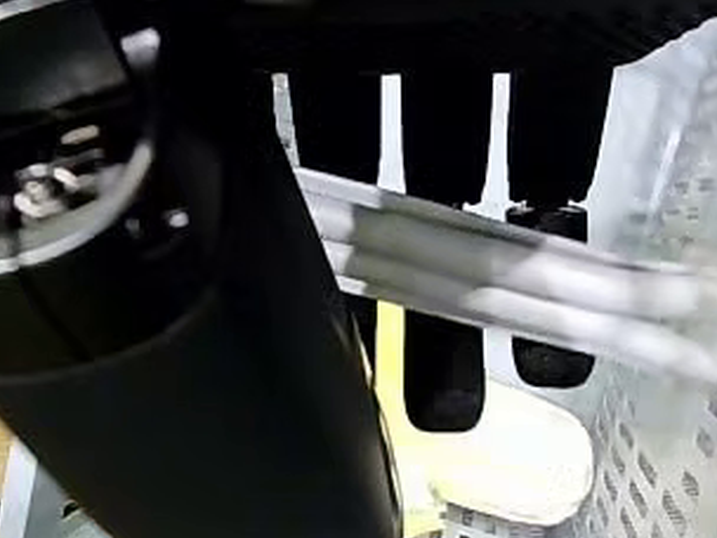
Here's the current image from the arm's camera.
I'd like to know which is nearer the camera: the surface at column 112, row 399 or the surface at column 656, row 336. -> surface at column 112, row 399
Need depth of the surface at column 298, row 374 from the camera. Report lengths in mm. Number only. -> 72
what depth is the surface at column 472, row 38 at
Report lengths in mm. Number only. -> 74
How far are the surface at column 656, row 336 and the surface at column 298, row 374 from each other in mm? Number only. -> 75
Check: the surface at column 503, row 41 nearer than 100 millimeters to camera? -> Yes.
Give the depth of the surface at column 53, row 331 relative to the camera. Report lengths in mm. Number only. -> 57
